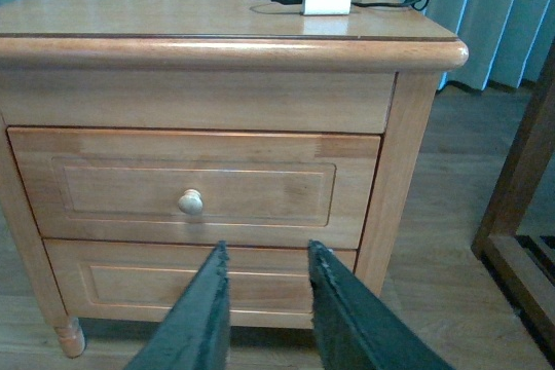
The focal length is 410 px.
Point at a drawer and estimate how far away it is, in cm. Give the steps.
Pixel: (272, 189)
Edges: (23, 183), (368, 192)
Span in the image = sqrt((368 - 23)^2 + (192 - 183)^2) = 345 px
True span: about 36.6 cm
Distance from the camera = focal length * true span / span in the image = 410 * 36.6 / 345 = 43.5 cm
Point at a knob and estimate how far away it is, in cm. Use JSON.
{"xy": [190, 202], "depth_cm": 41.6}
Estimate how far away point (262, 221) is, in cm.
45.2
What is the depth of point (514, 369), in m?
0.61
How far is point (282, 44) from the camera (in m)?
0.34
